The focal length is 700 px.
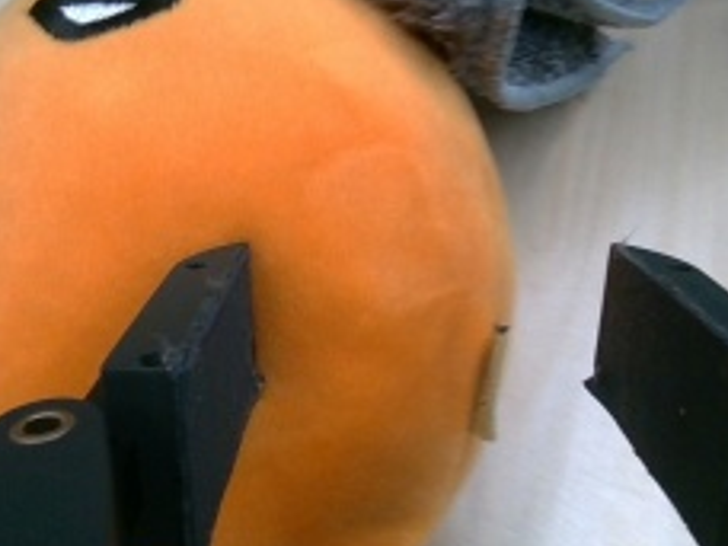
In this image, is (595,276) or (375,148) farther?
(595,276)

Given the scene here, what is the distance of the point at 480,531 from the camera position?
0.547 ft

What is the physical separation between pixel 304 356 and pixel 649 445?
0.047m

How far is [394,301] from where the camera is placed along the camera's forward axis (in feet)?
0.381

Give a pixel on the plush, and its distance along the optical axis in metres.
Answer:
[170, 167], 0.099 metres

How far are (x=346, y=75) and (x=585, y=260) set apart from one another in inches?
4.69

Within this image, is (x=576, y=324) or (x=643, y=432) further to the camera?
(x=576, y=324)

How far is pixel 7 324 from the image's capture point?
97 mm

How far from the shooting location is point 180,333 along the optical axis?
7.3 cm

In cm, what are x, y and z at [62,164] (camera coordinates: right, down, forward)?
(-4.9, -1.8, 11.1)

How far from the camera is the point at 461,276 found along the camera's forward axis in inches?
4.79

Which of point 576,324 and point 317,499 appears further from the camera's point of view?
point 576,324

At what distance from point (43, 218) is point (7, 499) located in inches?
2.61

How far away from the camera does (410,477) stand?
127 mm

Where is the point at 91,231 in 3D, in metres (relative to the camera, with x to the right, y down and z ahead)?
(-0.040, -0.006, 0.101)

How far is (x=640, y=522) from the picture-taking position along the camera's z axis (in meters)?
0.168

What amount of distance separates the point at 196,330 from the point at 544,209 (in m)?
0.164

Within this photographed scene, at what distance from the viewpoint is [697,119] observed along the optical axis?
0.784ft
